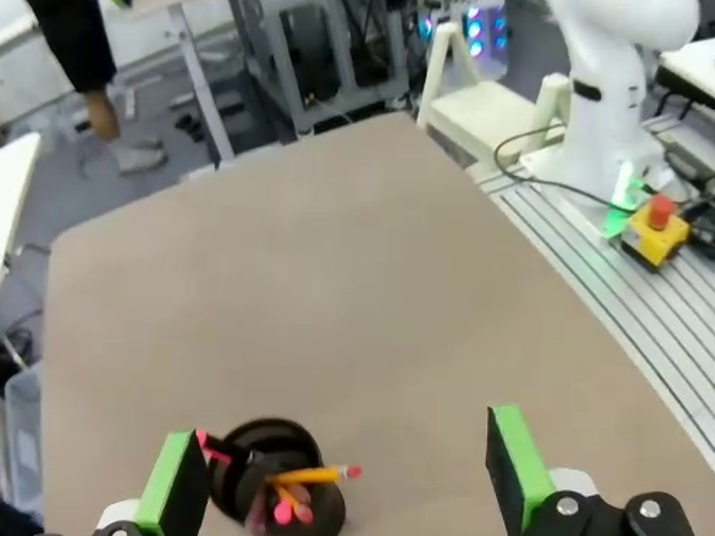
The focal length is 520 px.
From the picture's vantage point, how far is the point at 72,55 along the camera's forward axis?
2.02 metres

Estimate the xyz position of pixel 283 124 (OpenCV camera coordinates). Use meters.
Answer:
(-0.384, -0.752, 2.653)

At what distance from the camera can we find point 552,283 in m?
0.54

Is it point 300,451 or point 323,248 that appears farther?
point 323,248

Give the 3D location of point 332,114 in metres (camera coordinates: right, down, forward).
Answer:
(-0.118, -0.742, 2.455)

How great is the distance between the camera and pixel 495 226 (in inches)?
23.95

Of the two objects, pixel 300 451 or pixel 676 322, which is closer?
pixel 300 451

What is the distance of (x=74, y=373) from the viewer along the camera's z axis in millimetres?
539

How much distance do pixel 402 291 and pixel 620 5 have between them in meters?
0.46

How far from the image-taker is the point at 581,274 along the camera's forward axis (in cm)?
71.1

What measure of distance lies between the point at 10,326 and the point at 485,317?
7.093 feet

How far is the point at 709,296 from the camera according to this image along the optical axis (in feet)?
2.12

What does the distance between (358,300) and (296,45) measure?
2.29 meters

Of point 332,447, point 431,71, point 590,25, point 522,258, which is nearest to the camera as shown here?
point 332,447

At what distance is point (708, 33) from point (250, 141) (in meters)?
2.28

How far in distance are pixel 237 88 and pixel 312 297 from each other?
86.08 inches

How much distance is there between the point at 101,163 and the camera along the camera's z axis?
2870 millimetres

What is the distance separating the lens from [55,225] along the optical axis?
8.164 ft

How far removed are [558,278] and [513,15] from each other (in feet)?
12.16

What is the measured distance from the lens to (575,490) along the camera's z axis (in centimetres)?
10.1

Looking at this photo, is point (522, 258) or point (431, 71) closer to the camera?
point (522, 258)

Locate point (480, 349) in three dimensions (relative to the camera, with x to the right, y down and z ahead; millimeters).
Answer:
(120, 78, 495)

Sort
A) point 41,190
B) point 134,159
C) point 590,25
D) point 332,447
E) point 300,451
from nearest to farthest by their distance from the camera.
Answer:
1. point 300,451
2. point 332,447
3. point 590,25
4. point 134,159
5. point 41,190
